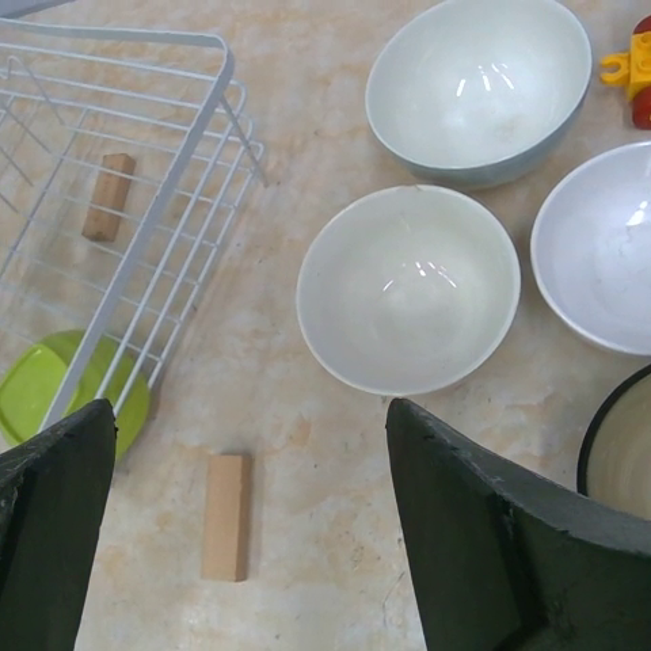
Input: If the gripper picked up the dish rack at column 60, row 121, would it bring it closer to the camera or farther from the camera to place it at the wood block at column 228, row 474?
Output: closer
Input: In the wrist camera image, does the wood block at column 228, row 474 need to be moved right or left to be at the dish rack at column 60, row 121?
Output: left
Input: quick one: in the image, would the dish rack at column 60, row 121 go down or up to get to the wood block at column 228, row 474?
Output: down
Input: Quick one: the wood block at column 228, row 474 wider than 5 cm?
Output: No.
